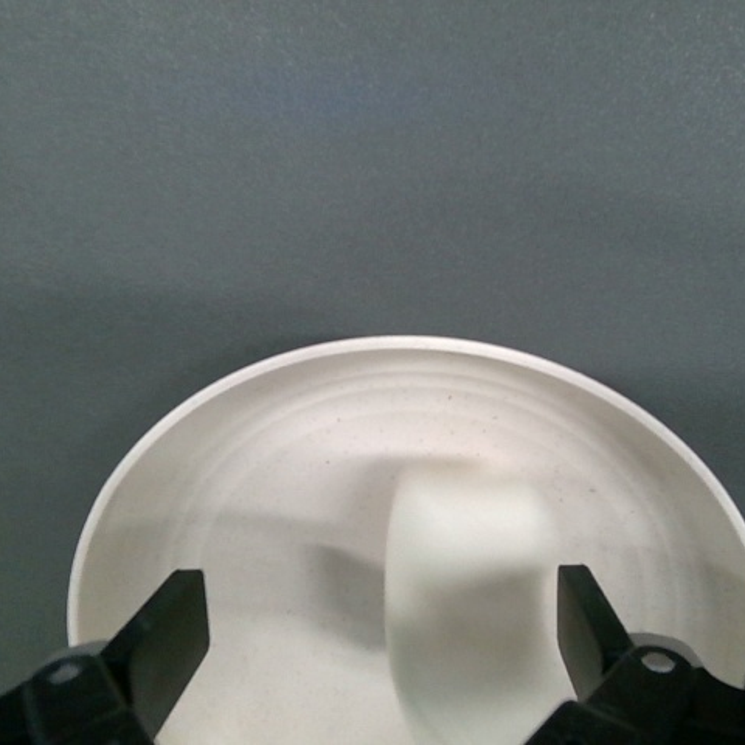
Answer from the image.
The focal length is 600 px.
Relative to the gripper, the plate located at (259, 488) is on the left.
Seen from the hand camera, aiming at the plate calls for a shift up.
